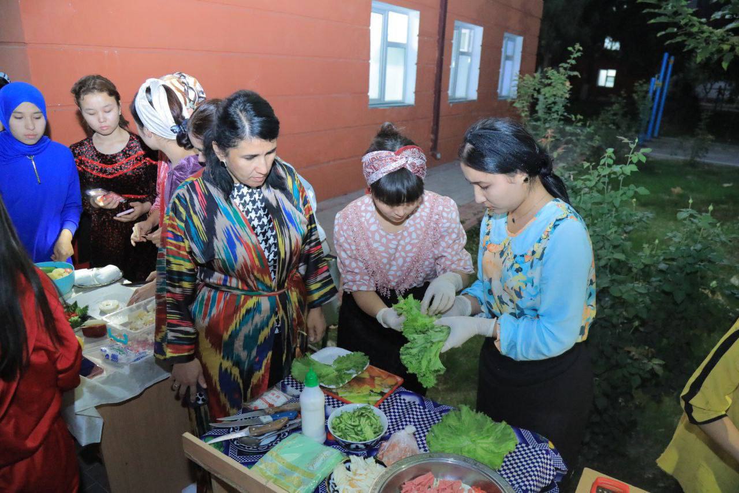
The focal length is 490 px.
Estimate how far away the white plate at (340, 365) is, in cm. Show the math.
Opposite edges: (311, 358), (368, 358)
Actual size ~ 25.8 cm
Size in the image = 368 - 311 = 57 px
Distance = focal length * actual size / size in the image = 490 * 25.8 / 57 = 221.8 cm
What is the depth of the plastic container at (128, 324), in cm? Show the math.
Opposite edges: (145, 300), (144, 351)
Actual size ~ 26.3 cm
Size in the image = sqrt((145 - 144)**2 + (351 - 300)**2) = 51 px
Distance = focal length * actual size / size in the image = 490 * 26.3 / 51 = 252.7 cm
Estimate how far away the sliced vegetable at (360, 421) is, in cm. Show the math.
Opposite edges: (330, 423), (382, 423)
Actual size ~ 18.0 cm
Size in the image = 382 - 330 = 52 px
Distance = focal length * actual size / size in the image = 490 * 18.0 / 52 = 169.6 cm
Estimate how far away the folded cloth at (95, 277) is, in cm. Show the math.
Opposite edges: (74, 280), (122, 273)
Actual size ~ 29.1 cm
Size in the image = sqrt((122 - 74)**2 + (280 - 273)**2) = 49 px
Distance = focal length * actual size / size in the image = 490 * 29.1 / 49 = 291.0 cm
